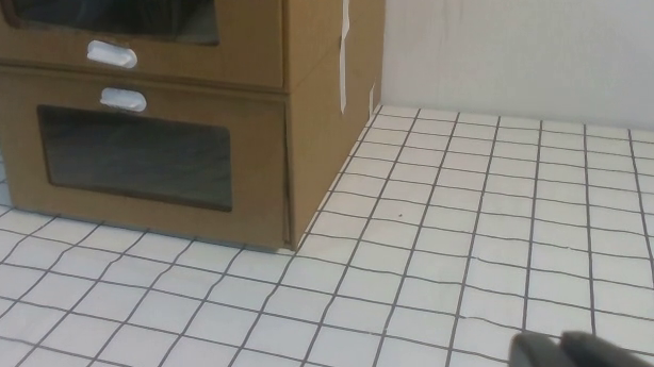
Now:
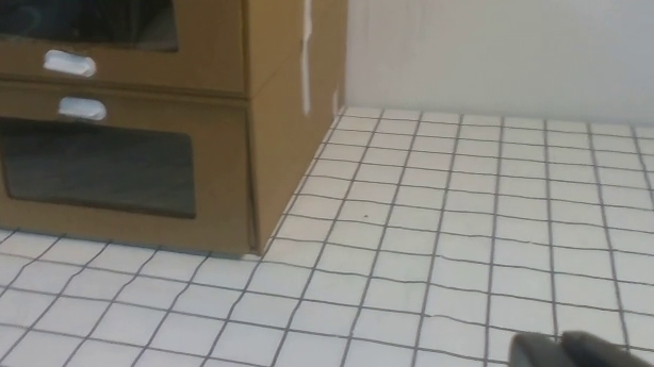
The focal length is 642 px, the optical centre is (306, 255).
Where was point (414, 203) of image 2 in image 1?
[450, 204]
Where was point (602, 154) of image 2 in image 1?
[642, 162]
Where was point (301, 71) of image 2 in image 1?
[343, 68]
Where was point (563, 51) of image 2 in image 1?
[607, 56]
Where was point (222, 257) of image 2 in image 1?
[256, 251]
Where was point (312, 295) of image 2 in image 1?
[346, 291]
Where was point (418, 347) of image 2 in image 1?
[452, 348]
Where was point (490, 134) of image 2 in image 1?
[528, 137]
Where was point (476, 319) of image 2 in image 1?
[513, 323]
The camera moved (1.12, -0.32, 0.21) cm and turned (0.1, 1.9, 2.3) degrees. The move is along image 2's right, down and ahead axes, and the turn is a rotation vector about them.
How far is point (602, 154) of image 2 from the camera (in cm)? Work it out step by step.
Match in image 1: (642, 162)
Lens distortion: small
With the camera's turn undone = (642, 162) rotated by (-0.1, -1.9, -2.3) degrees = (611, 152)
Disparity in x = 611 - 602 = 9 px, too small to triangulate
Estimated depth ≈ 69.3 cm
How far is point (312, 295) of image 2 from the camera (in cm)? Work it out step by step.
Match in image 1: (346, 291)
Lens distortion: small
With the camera's turn undone = (346, 291) rotated by (-0.1, -1.9, -2.3) degrees = (326, 291)
Disparity in x = 326 - 312 = 14 px
Pixels from centre = 326 - 306 = 20 px
Depth = (focal length · move right - pixels from centre · move ahead) / disparity = (642 · 1.12 - 20 · 0.21) / 14 = (719.04 - 4.2) / 14 = 714.84 / 14 = 51.1 cm
